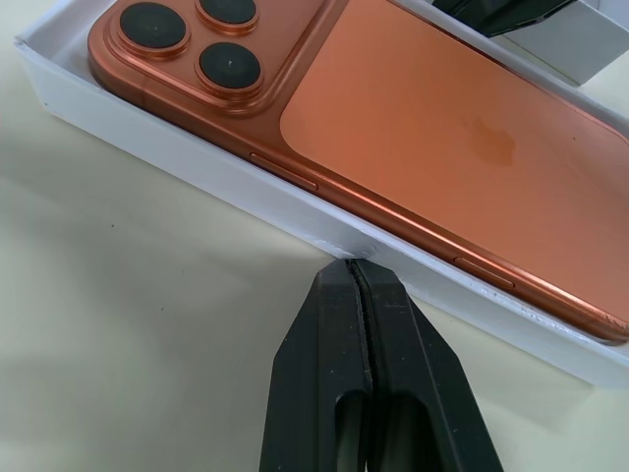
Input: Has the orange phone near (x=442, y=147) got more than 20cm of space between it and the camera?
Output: No
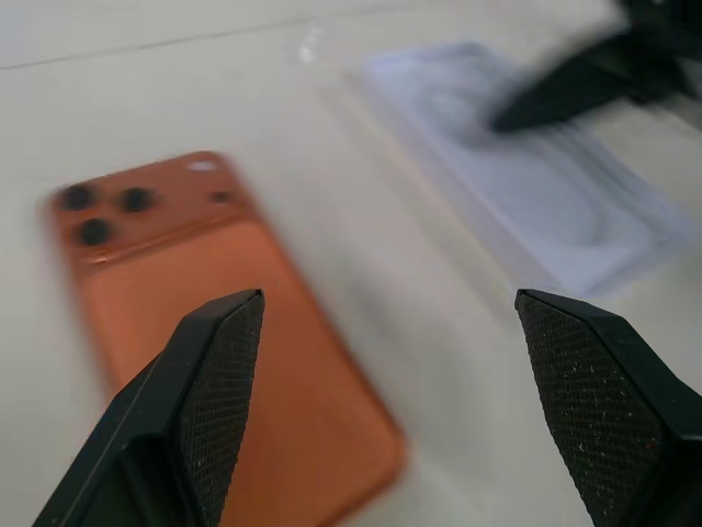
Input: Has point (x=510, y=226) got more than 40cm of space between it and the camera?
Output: No
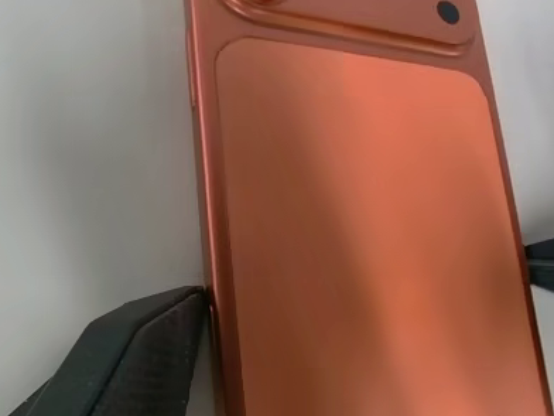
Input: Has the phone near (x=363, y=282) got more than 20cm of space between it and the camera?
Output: No
